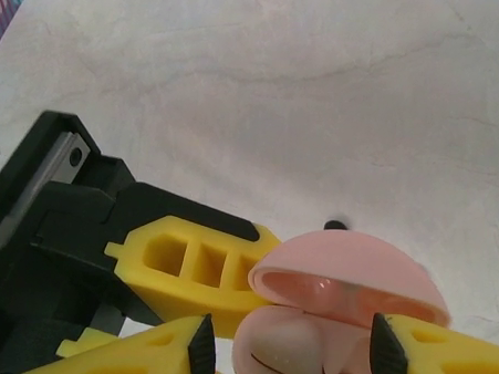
Question: To keep the part of the case at column 362, row 350 in the shot while discarding one half, left or right, which half goes?
Answer: left

Question: If the camera swivels sideways, in which direction, right or left, is the case at column 362, row 350 lost before it is ever centred?
Answer: left

